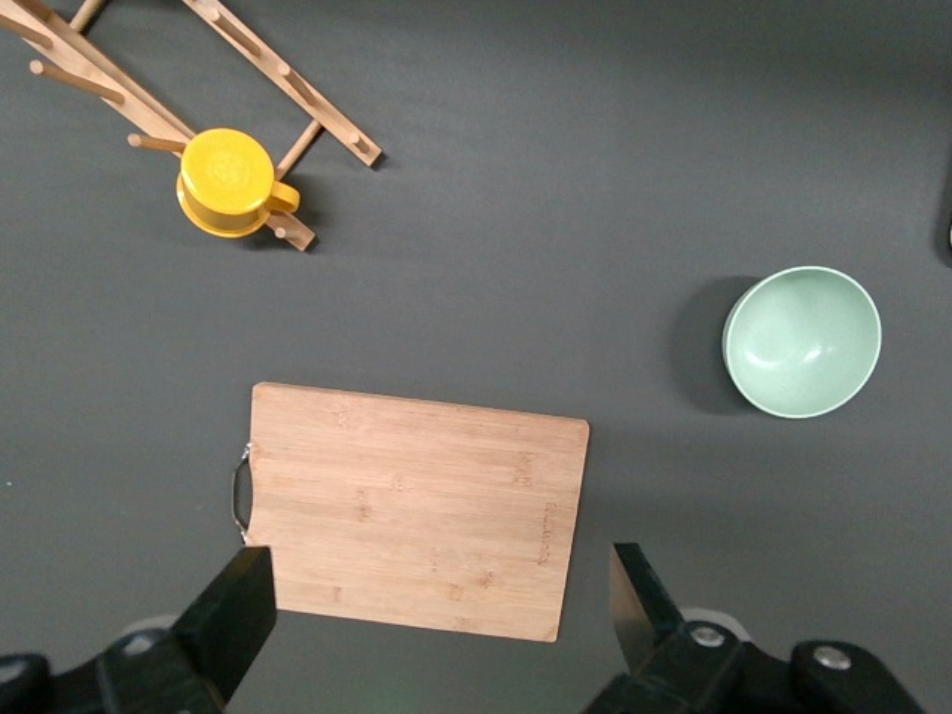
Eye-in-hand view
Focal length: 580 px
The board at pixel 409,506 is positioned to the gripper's left.
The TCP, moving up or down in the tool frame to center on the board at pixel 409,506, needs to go 0.118 m down.
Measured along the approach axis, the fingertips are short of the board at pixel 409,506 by 0.406 m.
